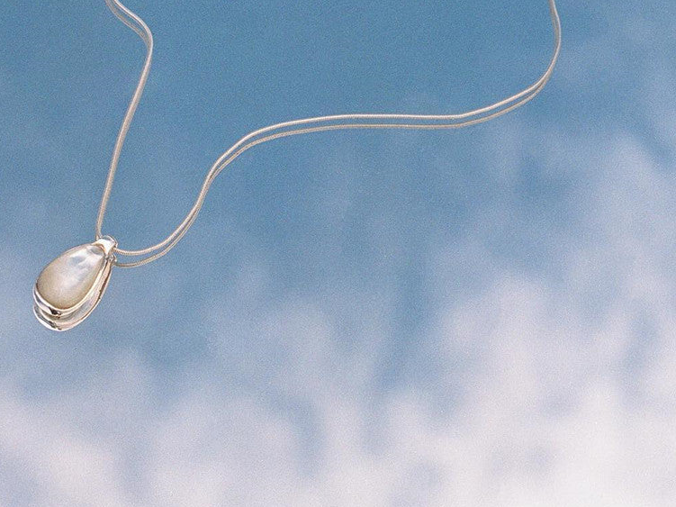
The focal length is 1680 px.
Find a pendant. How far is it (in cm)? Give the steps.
Position in the image: (73, 284)
Opposite edges: (41, 323), (110, 239)
Apparent size = √((110 - 41)² + (323 - 239)²) = 109 px
Real size ≈ 2.4 cm
Distance from the camera = focal length · real size / apparent size = 1680 · 2.4 / 109 = 37.0 cm
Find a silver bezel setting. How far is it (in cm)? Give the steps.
Position in the image: (84, 303)
Opposite edges: (47, 327), (115, 242)
Apparent size = √((115 - 47)² + (327 - 242)²) = 109 px
Real size ≈ 2.4 cm
Distance from the camera = focal length · real size / apparent size = 1680 · 2.4 / 109 = 37.0 cm
